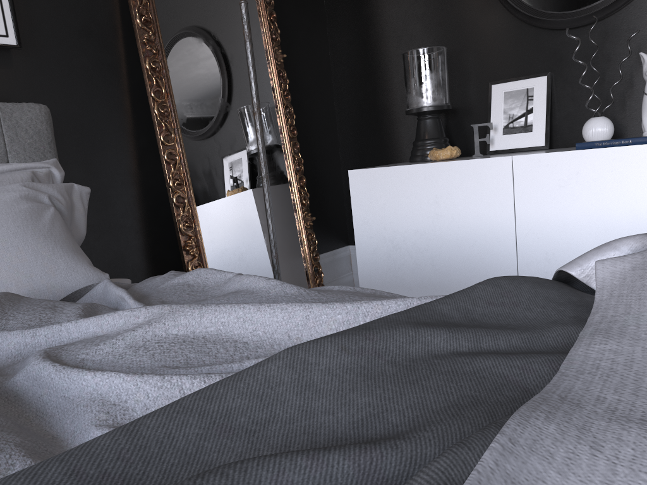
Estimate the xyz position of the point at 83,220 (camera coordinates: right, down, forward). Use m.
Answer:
(-0.84, -0.12, 1.97)

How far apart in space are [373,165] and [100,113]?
6.04 ft

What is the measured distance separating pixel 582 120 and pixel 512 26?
0.64 meters

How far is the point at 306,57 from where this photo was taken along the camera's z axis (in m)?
3.64

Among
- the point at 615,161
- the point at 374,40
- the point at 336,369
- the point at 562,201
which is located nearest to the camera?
the point at 336,369

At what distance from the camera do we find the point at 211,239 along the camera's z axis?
2854mm

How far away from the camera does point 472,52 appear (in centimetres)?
322

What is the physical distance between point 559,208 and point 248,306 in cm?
193

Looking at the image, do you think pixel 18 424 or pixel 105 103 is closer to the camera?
pixel 18 424

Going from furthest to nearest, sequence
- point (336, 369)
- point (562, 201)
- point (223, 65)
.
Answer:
point (223, 65) → point (562, 201) → point (336, 369)

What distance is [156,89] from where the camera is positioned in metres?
2.63

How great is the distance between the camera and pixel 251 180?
10.1 ft

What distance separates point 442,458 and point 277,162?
9.71 ft

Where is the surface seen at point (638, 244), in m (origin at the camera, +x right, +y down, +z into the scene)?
(0.55, -0.02, 0.98)

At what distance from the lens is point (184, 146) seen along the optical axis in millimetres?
2762

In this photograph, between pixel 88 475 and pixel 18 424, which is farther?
pixel 18 424

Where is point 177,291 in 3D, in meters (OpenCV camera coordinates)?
(-0.36, 0.09, 1.37)

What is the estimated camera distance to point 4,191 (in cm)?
167

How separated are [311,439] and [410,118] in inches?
127

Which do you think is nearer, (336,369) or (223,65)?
(336,369)

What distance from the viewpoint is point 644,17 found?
8.80 ft

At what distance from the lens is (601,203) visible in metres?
2.36

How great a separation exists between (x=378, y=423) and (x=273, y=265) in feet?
6.45
